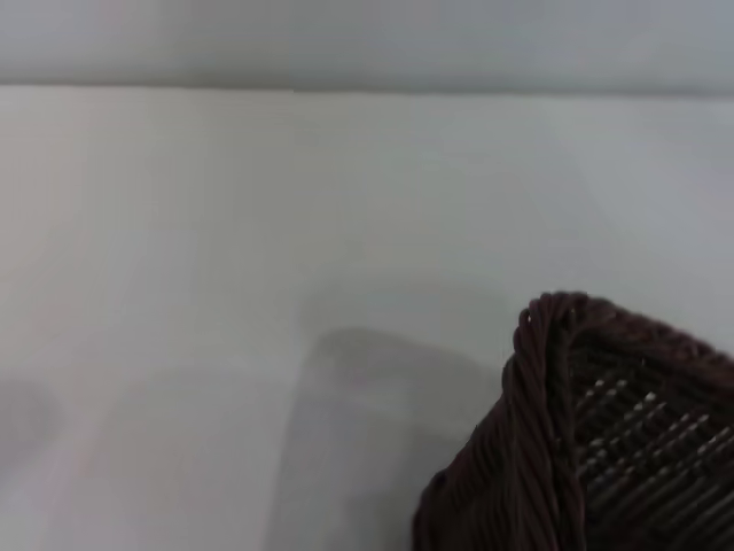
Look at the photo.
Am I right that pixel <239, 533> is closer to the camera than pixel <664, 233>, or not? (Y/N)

Y

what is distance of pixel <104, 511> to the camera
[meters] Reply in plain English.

0.231 m, roughly.

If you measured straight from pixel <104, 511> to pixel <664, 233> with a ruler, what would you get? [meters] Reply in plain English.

Best guess: 0.272 m.

